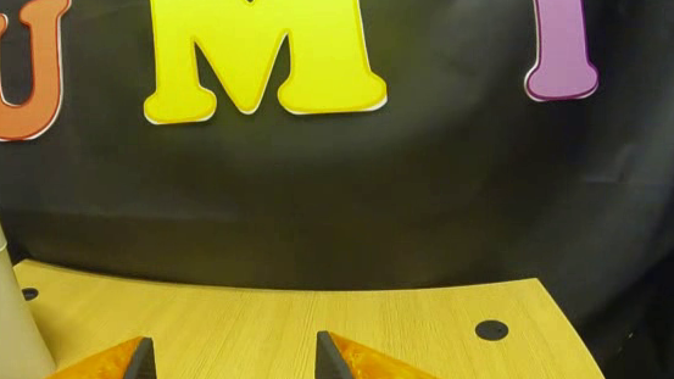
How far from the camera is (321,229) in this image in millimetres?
606

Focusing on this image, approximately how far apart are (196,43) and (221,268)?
0.425 meters

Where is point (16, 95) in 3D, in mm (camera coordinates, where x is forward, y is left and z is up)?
(495, 553, 186)

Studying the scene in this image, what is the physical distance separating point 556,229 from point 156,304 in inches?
28.15

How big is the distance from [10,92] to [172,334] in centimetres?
56.5

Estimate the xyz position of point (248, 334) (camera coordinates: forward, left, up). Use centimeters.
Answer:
(55.3, 12.5, -25.6)

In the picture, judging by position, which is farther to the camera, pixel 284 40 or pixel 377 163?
pixel 377 163

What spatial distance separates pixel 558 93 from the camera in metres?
0.500

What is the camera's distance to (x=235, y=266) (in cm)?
64.2

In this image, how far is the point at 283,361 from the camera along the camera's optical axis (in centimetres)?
50.3

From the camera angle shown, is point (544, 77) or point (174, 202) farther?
point (174, 202)

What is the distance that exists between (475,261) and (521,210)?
12.7 centimetres

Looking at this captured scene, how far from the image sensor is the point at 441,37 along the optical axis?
47.7 centimetres

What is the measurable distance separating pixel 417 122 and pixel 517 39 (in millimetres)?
205

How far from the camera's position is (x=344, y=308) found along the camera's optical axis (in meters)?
0.632

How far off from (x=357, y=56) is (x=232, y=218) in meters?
0.334

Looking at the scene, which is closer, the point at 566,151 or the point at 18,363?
the point at 18,363

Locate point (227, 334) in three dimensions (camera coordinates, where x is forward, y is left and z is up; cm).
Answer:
(54.8, 15.6, -25.7)

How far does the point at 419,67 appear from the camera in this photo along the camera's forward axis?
49.3 cm

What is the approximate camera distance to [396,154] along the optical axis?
1.776ft

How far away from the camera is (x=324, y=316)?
61.2cm
